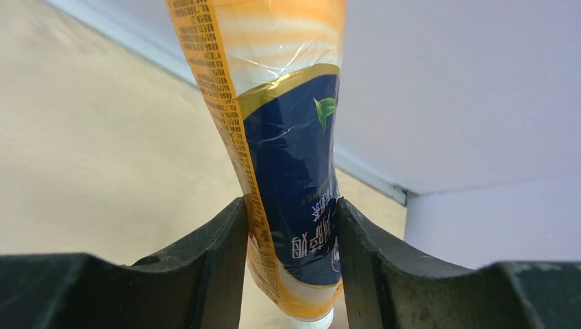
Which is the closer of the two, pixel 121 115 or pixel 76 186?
pixel 76 186

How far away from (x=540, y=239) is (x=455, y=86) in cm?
25.8

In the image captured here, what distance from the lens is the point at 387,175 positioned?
542 mm

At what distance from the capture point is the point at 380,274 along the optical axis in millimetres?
69

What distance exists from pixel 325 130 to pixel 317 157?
1.1 centimetres

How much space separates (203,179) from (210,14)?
0.308m

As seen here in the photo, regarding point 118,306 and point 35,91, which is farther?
point 35,91

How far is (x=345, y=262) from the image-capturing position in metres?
0.118

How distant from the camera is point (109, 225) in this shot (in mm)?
309

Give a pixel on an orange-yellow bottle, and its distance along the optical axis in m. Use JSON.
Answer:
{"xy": [287, 116], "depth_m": 0.102}

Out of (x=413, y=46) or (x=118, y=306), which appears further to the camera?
(x=413, y=46)

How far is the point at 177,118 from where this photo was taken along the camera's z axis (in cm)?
37.2

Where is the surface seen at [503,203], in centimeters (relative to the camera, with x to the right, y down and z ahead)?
(32.4, 5.5, 46.1)

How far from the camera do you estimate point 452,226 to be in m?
0.513

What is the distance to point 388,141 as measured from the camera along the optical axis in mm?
446

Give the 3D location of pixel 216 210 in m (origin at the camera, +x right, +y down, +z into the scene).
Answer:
(-0.100, 0.053, 0.373)

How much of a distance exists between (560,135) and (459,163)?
0.417 feet

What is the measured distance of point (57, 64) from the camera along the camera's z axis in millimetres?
316
